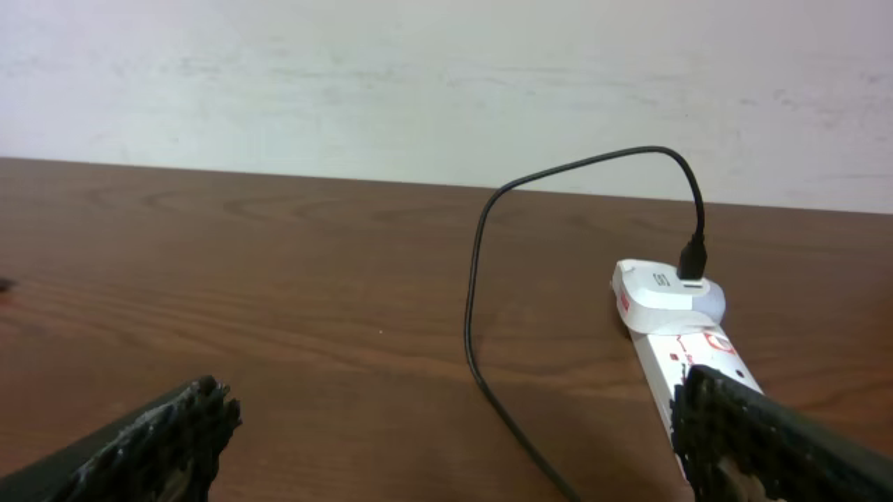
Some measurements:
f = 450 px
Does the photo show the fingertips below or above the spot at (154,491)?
above
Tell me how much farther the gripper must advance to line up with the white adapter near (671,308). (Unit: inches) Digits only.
8.2
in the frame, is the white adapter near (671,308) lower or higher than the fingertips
higher
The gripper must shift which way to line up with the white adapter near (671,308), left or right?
right
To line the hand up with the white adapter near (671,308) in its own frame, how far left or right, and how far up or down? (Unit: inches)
right 6.5, down 4.1
